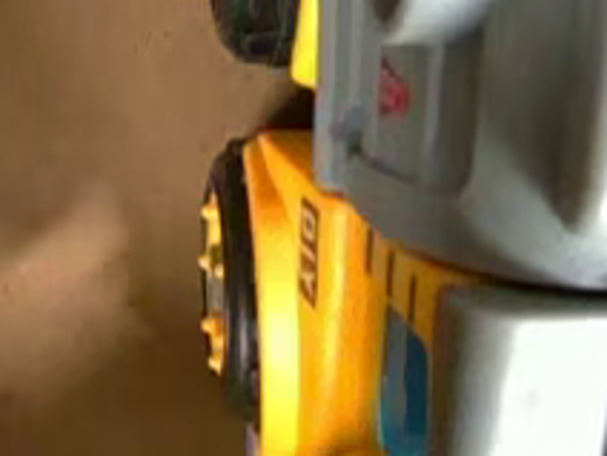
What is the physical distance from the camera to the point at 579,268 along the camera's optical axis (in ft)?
0.210

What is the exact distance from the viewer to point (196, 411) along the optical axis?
0.135 metres

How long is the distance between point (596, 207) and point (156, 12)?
2.80 inches

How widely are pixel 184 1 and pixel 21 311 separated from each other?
0.155 ft

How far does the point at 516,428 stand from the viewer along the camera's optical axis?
2.68 inches

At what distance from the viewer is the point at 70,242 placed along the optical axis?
0.407 ft

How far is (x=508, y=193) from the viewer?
65 millimetres

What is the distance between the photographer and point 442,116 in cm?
7.0

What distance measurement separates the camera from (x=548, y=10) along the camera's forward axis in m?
0.060

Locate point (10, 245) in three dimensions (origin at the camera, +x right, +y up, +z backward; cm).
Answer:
(-3.9, -0.2, -12.3)

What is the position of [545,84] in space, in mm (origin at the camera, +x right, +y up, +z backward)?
(16, 9, -62)

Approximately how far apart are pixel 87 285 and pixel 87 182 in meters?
0.015

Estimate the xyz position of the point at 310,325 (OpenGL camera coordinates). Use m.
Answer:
(0.001, -0.010, -0.096)

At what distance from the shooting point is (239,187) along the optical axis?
10.4 centimetres

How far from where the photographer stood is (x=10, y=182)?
12.0cm
